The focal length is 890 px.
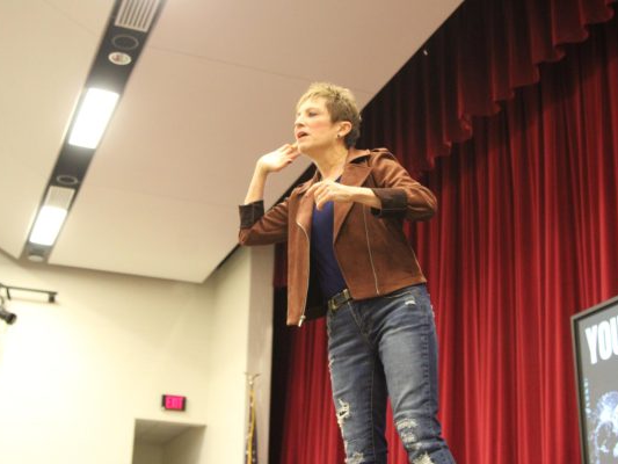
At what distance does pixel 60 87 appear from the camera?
4.30 meters

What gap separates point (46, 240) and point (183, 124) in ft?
6.75

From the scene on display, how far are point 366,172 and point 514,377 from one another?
2.07 m

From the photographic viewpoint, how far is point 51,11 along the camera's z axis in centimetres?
375

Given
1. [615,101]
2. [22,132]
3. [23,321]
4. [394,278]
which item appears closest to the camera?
[394,278]

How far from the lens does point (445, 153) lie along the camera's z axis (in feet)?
13.8

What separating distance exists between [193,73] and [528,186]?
62.7 inches

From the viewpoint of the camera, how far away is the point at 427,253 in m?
4.63

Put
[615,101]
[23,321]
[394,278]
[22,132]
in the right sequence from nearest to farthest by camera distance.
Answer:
1. [394,278]
2. [615,101]
3. [22,132]
4. [23,321]

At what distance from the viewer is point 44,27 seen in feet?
12.7

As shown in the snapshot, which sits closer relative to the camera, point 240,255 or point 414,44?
point 414,44

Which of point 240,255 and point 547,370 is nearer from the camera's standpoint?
point 547,370

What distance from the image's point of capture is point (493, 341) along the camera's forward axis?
156 inches

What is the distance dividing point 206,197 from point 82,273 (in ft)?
5.91

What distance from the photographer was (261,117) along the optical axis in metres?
4.44

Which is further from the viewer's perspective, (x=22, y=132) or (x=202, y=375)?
(x=202, y=375)

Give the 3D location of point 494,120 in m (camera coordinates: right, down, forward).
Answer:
(0.87, -0.52, 4.19)

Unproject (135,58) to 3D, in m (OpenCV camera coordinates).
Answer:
(-0.79, -0.78, 4.03)

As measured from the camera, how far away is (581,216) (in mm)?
3540

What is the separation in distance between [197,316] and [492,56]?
3744 millimetres

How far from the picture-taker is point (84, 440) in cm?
625

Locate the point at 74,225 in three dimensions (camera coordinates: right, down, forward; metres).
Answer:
(-1.54, -0.04, 5.84)

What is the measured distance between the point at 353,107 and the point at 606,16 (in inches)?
60.1
